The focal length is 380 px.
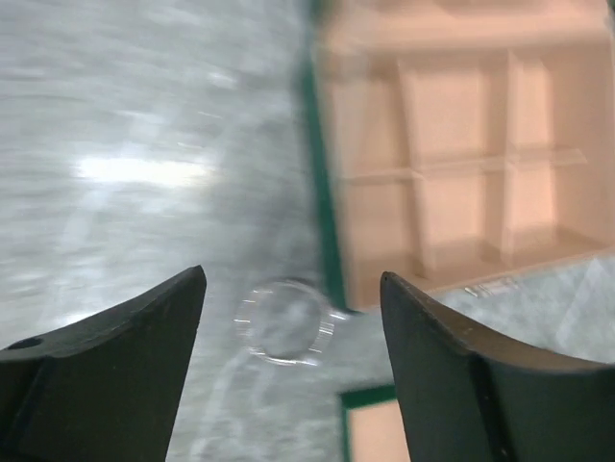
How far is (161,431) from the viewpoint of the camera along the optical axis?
10.8 cm

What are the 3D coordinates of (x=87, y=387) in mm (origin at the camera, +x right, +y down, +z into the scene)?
(-42, 30, 71)

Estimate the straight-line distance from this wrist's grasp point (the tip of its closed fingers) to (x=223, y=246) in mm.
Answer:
143

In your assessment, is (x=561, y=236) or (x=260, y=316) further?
(x=561, y=236)

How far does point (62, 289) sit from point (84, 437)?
8.88 inches

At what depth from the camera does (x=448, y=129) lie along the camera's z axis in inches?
12.16

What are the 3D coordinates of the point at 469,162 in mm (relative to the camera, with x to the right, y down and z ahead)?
(139, -61, 319)

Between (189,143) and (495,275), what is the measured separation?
239 mm

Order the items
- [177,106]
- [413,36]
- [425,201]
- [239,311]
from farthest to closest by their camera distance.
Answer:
[425,201] → [239,311] → [177,106] → [413,36]

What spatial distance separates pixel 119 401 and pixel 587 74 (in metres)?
0.368

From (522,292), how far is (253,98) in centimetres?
29.3

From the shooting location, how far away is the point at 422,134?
0.304 m

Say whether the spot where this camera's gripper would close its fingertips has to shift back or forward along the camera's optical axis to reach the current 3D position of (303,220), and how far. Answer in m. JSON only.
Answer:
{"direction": "forward", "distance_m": 0.144}

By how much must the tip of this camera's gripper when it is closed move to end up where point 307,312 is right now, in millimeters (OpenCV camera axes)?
(7, 45, 152)

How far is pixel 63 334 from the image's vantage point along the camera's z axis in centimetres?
8.2

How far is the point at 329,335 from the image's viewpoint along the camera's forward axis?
30.7 centimetres

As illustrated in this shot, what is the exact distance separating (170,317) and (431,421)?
7.7 centimetres

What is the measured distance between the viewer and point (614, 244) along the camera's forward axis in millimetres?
291

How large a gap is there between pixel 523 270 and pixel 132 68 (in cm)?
31.3

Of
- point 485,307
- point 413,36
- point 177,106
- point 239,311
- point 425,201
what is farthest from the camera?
point 485,307

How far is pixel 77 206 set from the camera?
0.256 meters

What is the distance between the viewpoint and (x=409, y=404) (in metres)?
0.107

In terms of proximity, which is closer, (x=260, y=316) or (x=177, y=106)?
(x=177, y=106)

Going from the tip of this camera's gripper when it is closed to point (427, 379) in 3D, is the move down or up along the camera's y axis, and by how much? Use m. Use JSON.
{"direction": "down", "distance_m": 0.018}

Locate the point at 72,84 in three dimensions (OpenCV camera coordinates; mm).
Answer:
(-156, -100, 248)

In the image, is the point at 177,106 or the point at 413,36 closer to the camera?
the point at 413,36

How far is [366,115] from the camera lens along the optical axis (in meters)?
0.294
